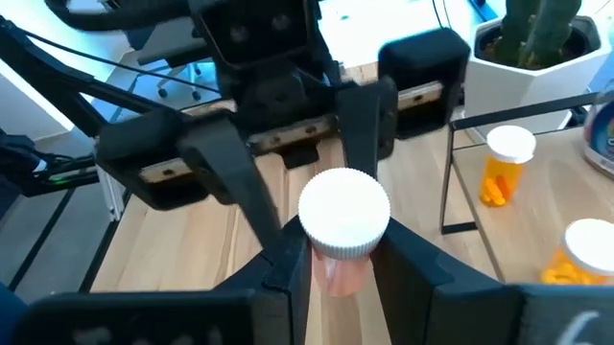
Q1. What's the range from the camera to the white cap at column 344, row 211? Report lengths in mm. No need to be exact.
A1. 89

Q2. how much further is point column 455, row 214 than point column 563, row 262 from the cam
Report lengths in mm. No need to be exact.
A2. 237

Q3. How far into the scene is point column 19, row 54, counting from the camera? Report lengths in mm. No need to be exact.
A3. 422

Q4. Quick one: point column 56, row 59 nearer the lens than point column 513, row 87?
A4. no

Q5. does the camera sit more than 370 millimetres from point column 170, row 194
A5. no

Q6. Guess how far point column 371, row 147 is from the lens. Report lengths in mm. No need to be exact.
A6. 145

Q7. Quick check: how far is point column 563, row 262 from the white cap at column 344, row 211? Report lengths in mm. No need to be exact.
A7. 148

